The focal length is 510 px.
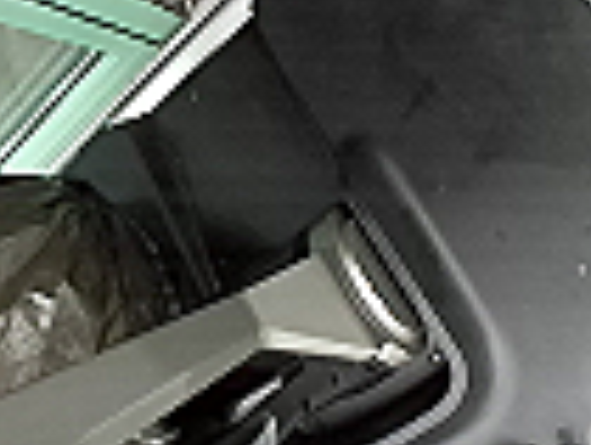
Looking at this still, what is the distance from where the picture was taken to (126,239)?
42.4cm

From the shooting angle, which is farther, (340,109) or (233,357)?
(340,109)

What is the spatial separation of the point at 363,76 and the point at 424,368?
9.91 inches

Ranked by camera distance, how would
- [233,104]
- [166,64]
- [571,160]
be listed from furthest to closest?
[166,64] → [233,104] → [571,160]

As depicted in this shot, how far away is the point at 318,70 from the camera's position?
17.83 inches

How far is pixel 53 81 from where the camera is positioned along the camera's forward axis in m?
0.88

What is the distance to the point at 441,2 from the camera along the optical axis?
0.40m

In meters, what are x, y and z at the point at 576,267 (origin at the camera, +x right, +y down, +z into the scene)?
(0.204, 0.033, 0.347)

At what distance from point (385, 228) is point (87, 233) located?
8.77 inches

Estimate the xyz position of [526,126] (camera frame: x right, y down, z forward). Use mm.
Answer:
(177, -73, 369)

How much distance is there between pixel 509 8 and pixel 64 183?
14.85 inches

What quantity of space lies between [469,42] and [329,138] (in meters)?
0.14

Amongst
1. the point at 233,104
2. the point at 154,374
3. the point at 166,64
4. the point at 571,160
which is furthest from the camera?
the point at 166,64

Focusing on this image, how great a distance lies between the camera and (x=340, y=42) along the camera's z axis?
0.44m

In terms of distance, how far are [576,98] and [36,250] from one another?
39.9 centimetres

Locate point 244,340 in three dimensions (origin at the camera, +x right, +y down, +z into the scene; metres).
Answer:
(-0.024, 0.059, 0.263)

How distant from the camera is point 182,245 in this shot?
1.776 feet

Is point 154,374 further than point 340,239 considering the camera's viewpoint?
No

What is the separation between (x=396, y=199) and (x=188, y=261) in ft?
0.76

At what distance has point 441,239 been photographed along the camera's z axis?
15.38 inches

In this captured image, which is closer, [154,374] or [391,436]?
[154,374]

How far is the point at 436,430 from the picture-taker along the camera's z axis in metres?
0.38

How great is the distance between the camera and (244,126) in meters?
0.53
